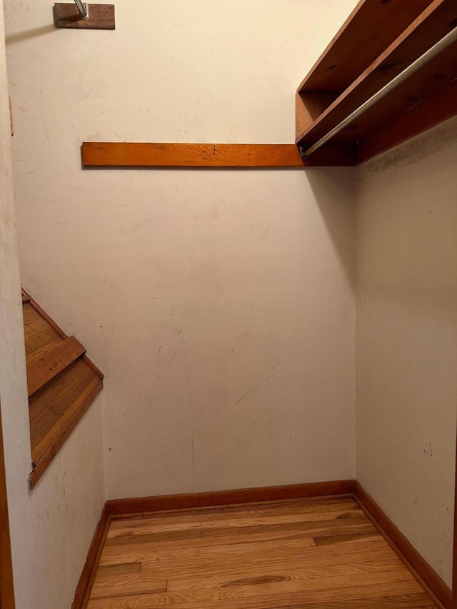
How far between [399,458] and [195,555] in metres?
1.03

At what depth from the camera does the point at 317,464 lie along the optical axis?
2154 mm

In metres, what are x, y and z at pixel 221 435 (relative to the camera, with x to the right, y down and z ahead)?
(-0.04, 0.72, 2.09)

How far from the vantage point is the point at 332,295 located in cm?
210

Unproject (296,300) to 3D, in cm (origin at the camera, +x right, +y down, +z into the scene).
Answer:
(37, -2, 208)

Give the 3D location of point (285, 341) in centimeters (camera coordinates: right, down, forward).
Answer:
(31, 20, 209)

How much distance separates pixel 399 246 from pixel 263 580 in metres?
1.53

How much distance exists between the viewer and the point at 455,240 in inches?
52.4

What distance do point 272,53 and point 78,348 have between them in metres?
1.80

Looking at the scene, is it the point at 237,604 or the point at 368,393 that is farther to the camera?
the point at 368,393

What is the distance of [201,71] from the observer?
76.1 inches

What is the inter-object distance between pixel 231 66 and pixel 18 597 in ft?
7.37

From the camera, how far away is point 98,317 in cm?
198

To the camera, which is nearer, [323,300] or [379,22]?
[379,22]

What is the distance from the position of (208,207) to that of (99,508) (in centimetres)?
162

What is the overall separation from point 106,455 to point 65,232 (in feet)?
3.92

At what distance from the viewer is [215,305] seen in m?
2.04

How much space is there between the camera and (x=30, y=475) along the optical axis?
1001mm

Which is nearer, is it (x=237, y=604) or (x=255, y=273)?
(x=237, y=604)

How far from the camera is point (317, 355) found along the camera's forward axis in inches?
83.3

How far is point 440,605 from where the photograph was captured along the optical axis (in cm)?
143
